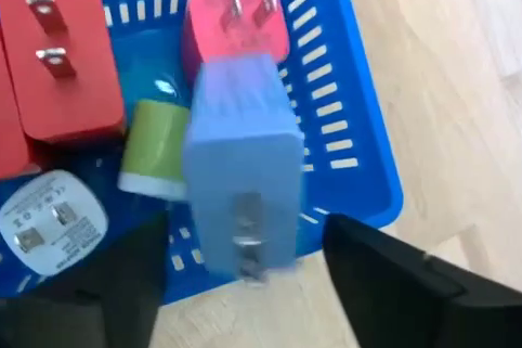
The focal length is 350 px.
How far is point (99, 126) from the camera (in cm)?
9.7
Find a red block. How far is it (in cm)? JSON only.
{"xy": [70, 102], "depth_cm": 9.6}
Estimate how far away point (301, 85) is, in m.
0.14
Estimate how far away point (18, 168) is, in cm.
9.4
